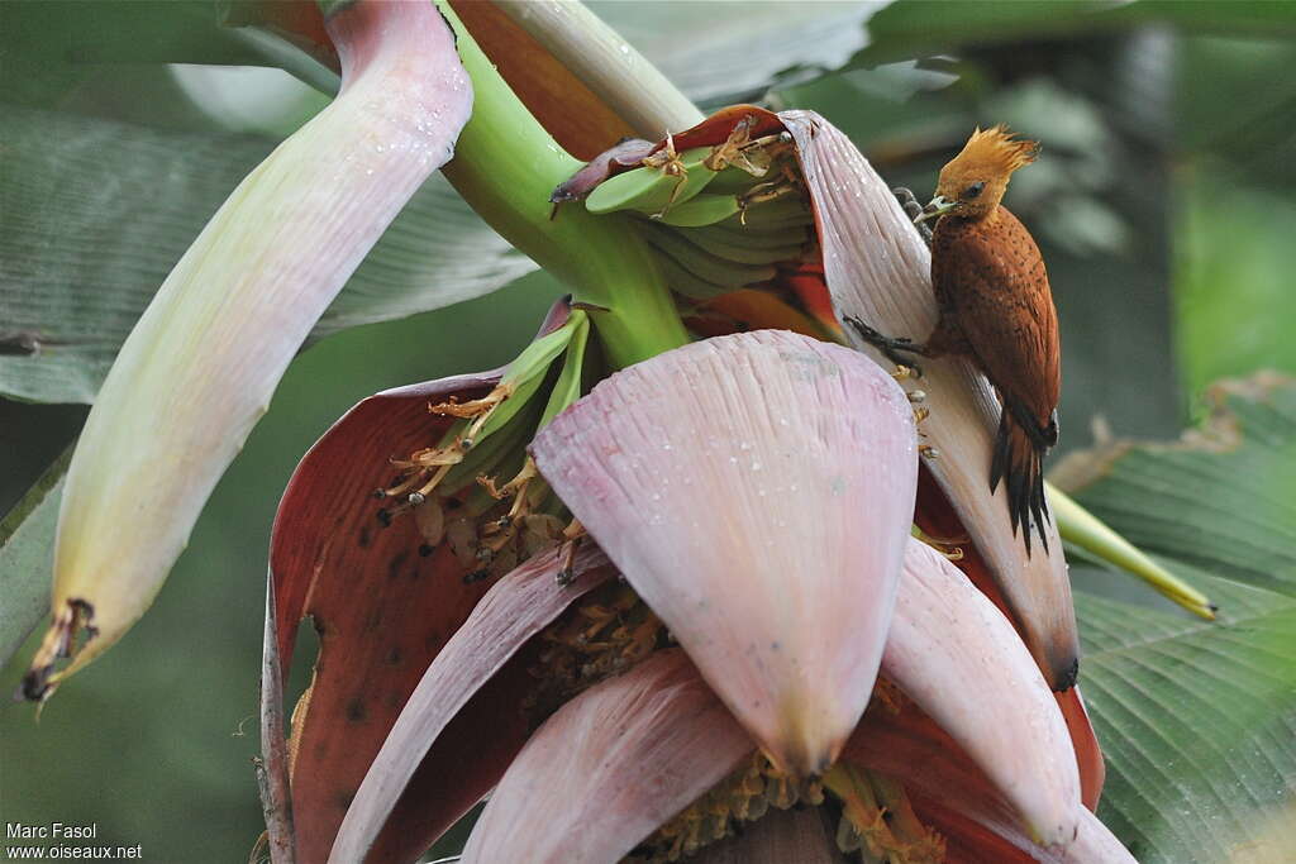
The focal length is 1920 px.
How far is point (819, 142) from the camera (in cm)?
91.3
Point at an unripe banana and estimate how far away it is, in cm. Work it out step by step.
Pixel: (653, 185)
Endpoints: (585, 206), (709, 168)
Size in pixels = √((709 - 585)² + (206 - 168)²) = 130 px
True size ≈ 6.4 cm
Depth = focal length · true size / size in pixels = 1920 · 6.4 / 130 = 94.5 cm
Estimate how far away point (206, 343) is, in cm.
73.9
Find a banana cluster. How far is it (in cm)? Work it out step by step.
Pixel: (716, 213)
Endpoints: (585, 200), (813, 223)
Size in pixels = √((813 - 585)² + (223 - 200)²) = 229 px
True size ≈ 11.5 cm
Depth = focal length · true size / size in pixels = 1920 · 11.5 / 229 = 96.4 cm
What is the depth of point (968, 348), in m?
0.940
